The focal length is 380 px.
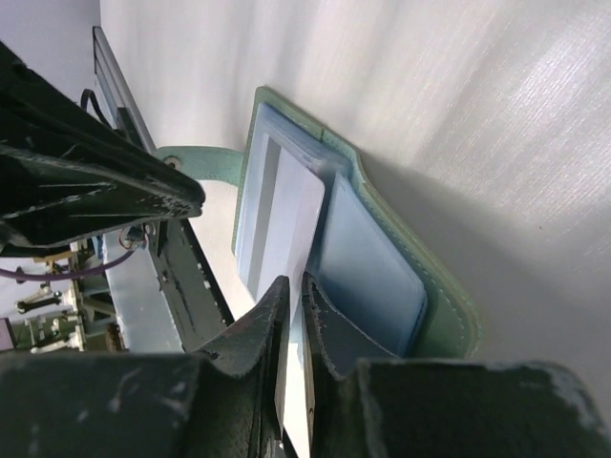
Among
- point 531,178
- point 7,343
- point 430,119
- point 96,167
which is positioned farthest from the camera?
point 7,343

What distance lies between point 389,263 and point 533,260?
38 millimetres

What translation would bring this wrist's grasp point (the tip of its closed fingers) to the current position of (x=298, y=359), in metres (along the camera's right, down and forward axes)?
(0.000, 0.045, 0.044)

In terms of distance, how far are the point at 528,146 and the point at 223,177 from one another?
0.160m

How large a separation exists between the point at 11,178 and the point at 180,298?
8.52 inches

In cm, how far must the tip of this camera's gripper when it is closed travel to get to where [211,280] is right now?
16.3

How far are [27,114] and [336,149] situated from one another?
0.115 metres

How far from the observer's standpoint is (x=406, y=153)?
0.118m

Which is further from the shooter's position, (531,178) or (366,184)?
(366,184)

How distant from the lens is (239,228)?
203 millimetres

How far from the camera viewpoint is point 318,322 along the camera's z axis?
96 millimetres

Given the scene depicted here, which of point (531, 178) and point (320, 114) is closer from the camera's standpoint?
point (531, 178)

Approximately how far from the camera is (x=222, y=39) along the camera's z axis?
214 mm

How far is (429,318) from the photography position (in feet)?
0.358

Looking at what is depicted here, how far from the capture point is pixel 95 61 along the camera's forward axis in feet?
1.970

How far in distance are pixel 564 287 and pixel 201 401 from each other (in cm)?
8.6

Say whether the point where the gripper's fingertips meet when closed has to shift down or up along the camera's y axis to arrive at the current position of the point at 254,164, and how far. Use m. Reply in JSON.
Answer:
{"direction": "up", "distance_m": 0.053}

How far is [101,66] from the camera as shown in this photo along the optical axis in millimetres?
557

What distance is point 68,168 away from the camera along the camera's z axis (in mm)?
147

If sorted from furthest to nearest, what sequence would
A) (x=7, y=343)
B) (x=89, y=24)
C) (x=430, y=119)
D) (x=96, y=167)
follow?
(x=7, y=343) > (x=89, y=24) > (x=96, y=167) > (x=430, y=119)

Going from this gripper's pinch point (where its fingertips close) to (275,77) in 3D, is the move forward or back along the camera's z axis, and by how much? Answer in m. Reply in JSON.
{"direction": "forward", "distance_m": 0.025}

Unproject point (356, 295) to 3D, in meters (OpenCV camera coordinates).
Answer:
(0.018, 0.022, 0.129)

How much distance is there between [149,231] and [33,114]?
0.945ft

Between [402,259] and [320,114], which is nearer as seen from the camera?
[402,259]

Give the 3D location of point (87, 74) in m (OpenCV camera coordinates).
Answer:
(-0.361, -0.261, 0.613)

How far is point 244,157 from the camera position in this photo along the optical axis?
0.665ft

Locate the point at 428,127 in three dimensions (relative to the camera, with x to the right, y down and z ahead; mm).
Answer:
(36, -31, 109)
